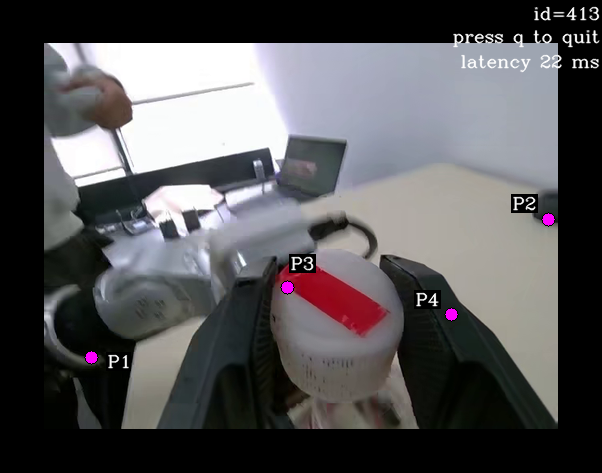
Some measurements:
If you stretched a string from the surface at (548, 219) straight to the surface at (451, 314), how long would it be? 609mm.
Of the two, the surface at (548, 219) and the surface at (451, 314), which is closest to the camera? The surface at (451, 314).
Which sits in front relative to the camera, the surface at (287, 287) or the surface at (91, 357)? The surface at (287, 287).
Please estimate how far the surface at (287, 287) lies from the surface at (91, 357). 247mm.
